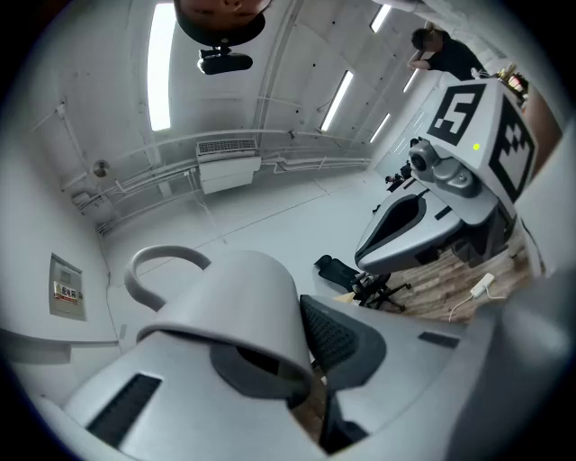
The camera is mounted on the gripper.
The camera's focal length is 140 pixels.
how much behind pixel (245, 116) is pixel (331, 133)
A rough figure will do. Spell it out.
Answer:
one hundred sixty-nine centimetres
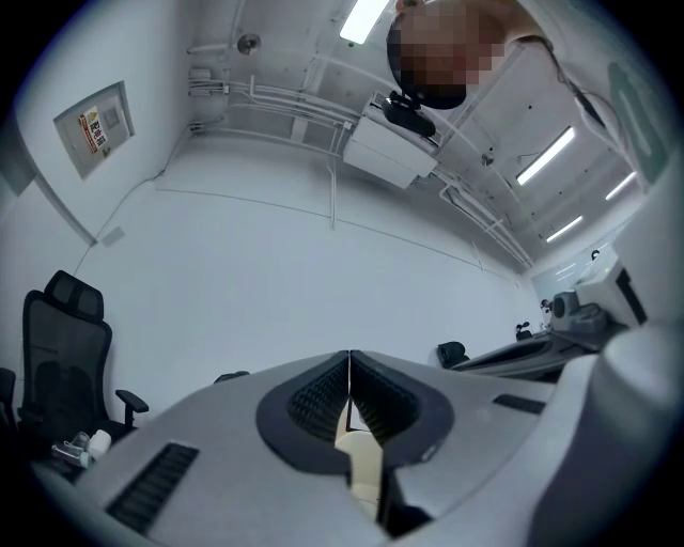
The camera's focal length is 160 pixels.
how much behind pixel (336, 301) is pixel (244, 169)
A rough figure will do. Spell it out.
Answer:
sixteen centimetres
